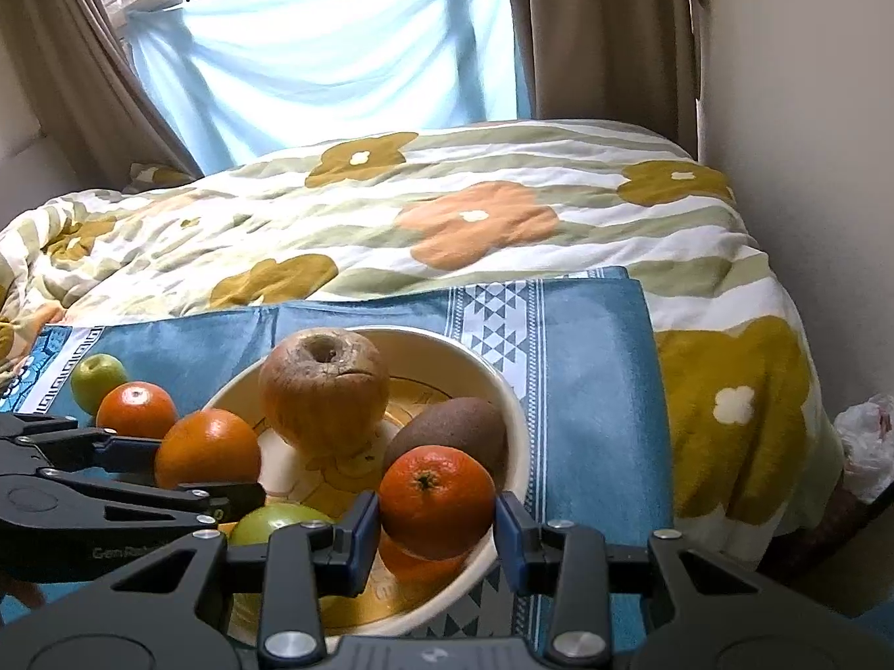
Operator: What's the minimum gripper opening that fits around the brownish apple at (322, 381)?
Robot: I'd put it at 6.7 centimeters.
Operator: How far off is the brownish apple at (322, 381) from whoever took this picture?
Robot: 23.4 centimeters, roughly.
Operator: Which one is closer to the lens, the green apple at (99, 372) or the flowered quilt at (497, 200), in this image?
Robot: That's the green apple.
